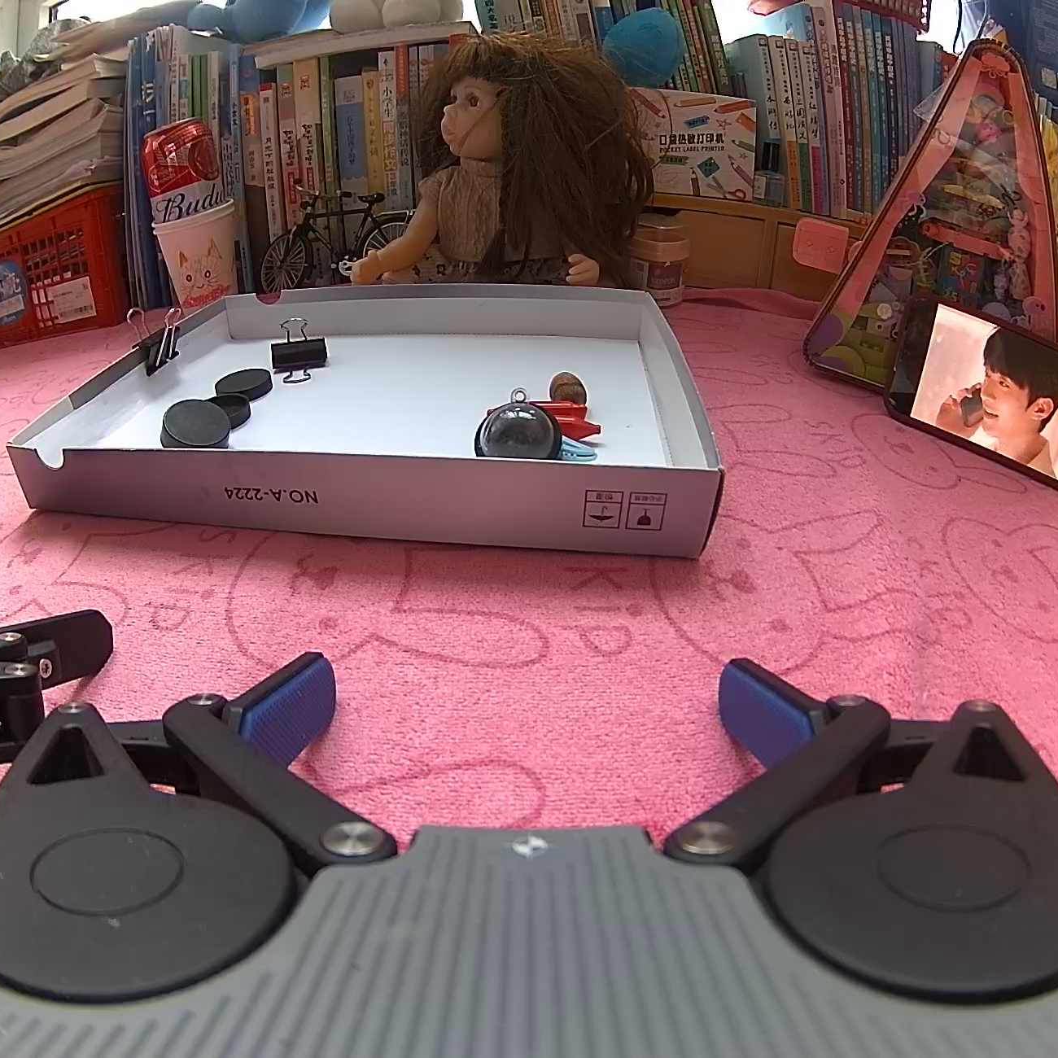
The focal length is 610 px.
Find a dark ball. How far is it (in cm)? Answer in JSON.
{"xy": [519, 431], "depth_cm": 22.8}
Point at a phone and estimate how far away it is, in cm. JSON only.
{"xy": [976, 380], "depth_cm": 27.7}
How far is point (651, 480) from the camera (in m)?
0.187
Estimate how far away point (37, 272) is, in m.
0.450
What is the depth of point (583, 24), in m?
0.424
